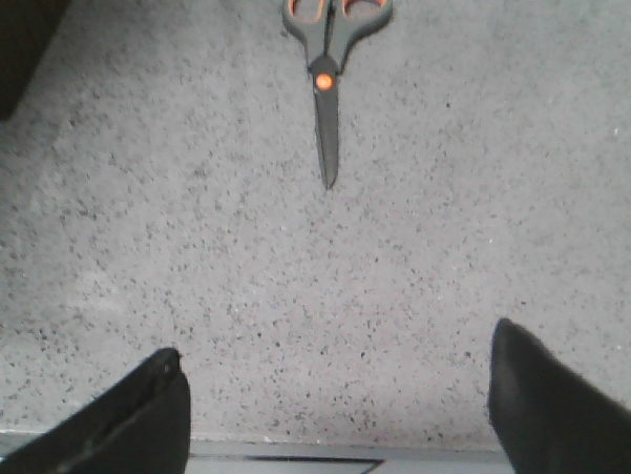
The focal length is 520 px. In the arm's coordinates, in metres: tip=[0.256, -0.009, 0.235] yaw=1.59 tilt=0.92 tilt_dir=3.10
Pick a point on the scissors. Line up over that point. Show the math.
Scissors: pixel (328, 36)
Going straight down, the gripper lands at: (322, 470)
Error right in the picture ≈ 0.002 m
Error up in the picture ≈ 0.273 m
Picture right, in the arm's axes = (cos(yaw), sin(yaw)) = (cos(1.59), sin(1.59)) = (-0.019, 1.000)
Picture up, in the arm's axes = (-sin(yaw), cos(yaw)) = (-1.000, -0.019)
Move = error right * picture right + error up * picture up = 0.002 * (-0.019, 1.000) + 0.273 * (-1.000, -0.019) = (-0.273, -0.003) m
Goal = tip + move = (0.256, -0.009) + (-0.273, -0.003) = (-0.017, -0.012) m
Length of the move = sqrt((-0.273)^2 + (-0.003)^2) = 0.273 m
Lined up already (within 0.02 m)? 0.273 >= 0.02, so no
